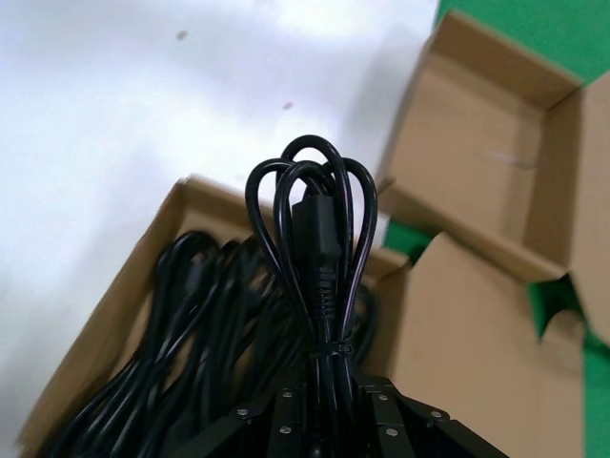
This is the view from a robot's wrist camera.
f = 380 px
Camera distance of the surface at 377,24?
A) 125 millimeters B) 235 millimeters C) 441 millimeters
C
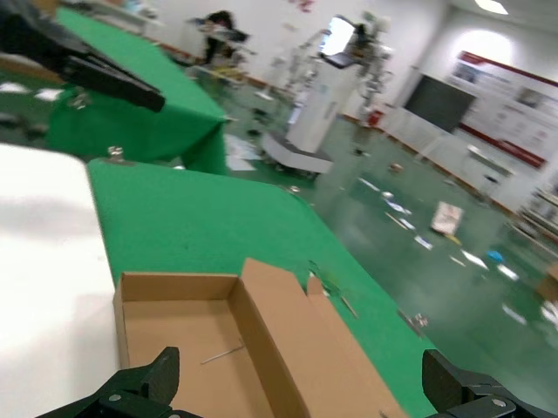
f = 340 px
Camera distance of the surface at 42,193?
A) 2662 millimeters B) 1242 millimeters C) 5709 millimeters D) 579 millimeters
D
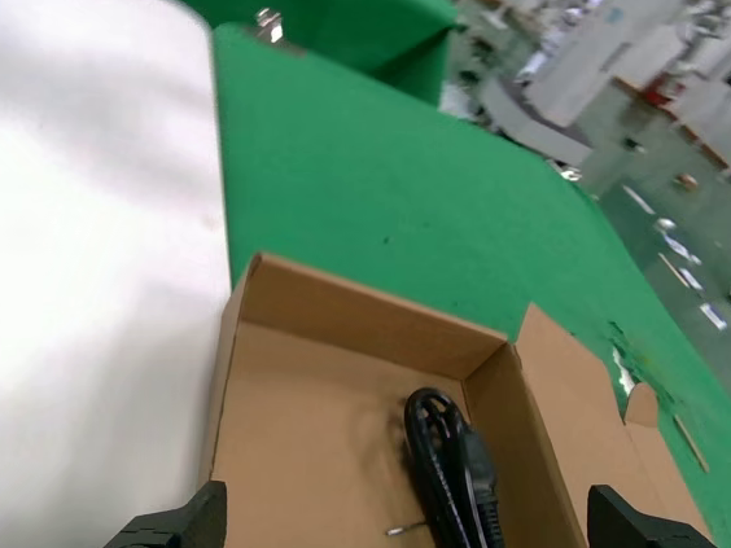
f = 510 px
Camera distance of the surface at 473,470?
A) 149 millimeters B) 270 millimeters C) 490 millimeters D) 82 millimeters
B
